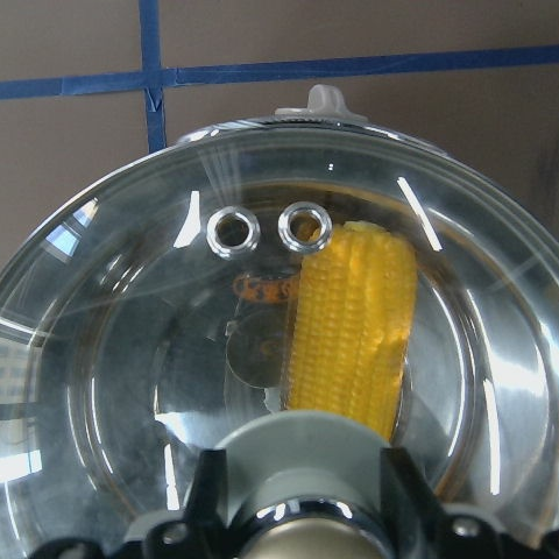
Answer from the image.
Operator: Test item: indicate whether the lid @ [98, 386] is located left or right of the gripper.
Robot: Left
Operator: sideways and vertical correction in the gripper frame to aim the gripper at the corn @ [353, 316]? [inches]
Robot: Right 1.0 in, then up 1.5 in
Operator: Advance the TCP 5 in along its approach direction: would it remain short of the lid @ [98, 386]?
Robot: No
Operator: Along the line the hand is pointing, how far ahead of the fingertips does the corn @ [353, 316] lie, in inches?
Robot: 2.5 in
